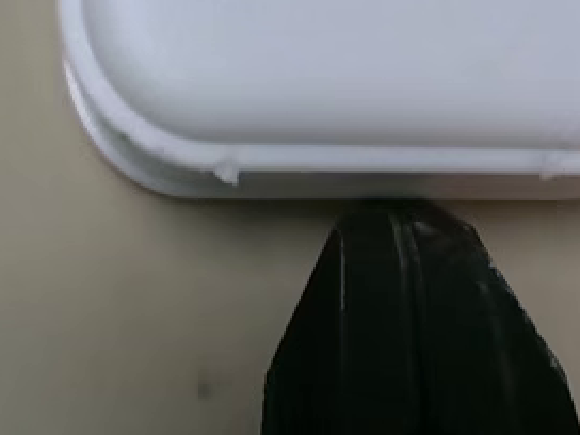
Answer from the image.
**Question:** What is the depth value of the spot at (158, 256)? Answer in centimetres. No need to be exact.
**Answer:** Around 12 cm

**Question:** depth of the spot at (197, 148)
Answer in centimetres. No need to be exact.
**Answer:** Around 9 cm

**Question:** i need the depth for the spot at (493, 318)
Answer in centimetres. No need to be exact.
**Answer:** Around 9 cm

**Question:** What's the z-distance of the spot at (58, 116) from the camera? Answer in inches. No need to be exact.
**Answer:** Around 5 in

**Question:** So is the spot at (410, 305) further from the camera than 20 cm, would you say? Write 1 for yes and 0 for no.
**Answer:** 0

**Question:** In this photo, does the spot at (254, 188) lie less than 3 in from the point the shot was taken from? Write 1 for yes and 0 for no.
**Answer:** 0

